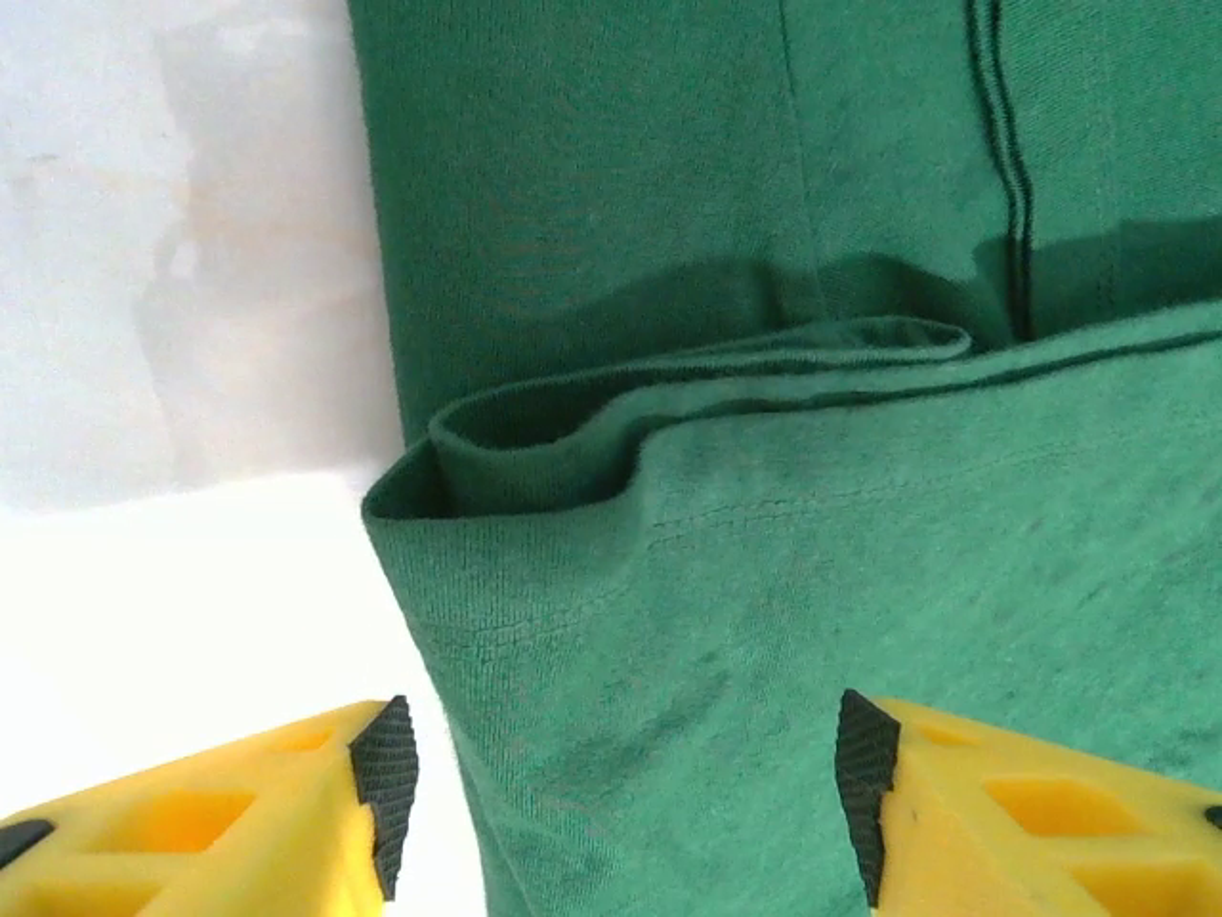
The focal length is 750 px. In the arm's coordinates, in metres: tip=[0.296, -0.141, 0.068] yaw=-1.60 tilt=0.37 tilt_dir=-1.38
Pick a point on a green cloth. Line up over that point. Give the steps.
Green cloth: at (802, 574)
Where the gripper would land: (574, 646)
Error right in the picture ≈ 0.045 m
Error up in the picture ≈ -0.002 m
Picture right, in the arm's axes = (cos(yaw), sin(yaw)) = (cos(-1.60), sin(-1.60)) = (-0.029, -1.000)
Picture up, in the arm's axes = (-sin(yaw), cos(yaw)) = (1.000, -0.029)
Move = error right · picture right + error up · picture up = 0.045 · (-0.029, -1.000) + (-0.002) · (1.000, -0.029) = (-0.003, -0.045) m
Goal = tip + move = (0.296, -0.141) + (-0.003, -0.045) = (0.293, -0.186) m
Length of the move = √((-0.003)² + (-0.045)²) = 0.045 m
Already lined up (within 0.02 m)? 0.045 ≥ 0.02, so no
